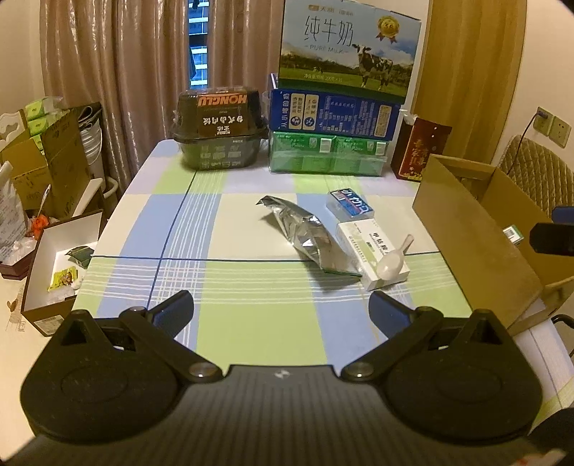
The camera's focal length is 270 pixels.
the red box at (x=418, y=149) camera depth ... 54.7 centimeters.
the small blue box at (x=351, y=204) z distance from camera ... 45.8 centimeters.
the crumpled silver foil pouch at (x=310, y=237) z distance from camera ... 35.0 centimeters.
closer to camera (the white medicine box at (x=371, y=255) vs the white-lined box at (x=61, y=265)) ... The white medicine box.
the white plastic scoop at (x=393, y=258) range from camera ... 36.2 centimeters.
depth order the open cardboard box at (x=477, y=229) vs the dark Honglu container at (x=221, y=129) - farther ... The dark Honglu container.
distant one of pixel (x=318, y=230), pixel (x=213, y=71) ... Pixel (x=213, y=71).
